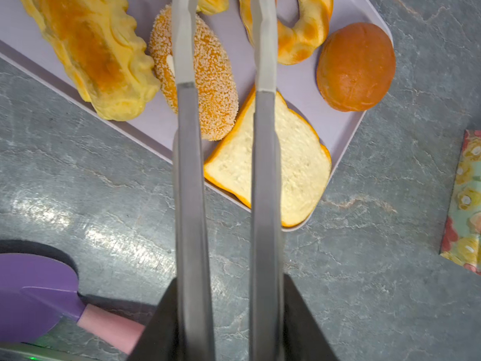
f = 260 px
[request] After swapping the long pastry with the sesame bun, is the long pastry on the right or left side of the sesame bun, as seen by the camera?
[reply] Right
[request] In a pixel editor, which arrow, left or right, would you hold to drag a marker placed on the long pastry over to the sesame bun?
[reply] Right
[request] If a loop walks image rows from top to bottom, which of the sesame bun or the long pastry does it hit first?
[reply] The long pastry
